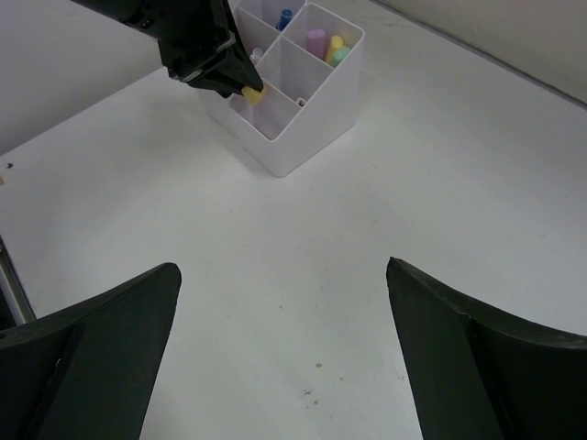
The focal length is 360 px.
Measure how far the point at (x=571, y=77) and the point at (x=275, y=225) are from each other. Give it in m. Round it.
0.47
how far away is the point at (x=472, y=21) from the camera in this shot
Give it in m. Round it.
0.57
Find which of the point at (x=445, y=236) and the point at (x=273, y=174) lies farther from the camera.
point at (x=273, y=174)
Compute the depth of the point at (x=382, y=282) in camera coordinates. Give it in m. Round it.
0.39
